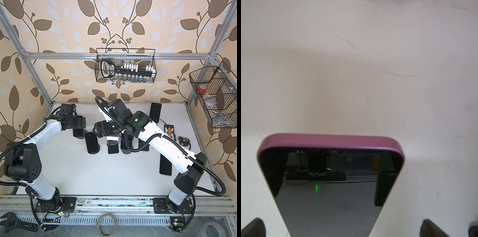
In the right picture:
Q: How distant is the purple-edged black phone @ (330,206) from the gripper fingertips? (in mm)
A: 15 mm.
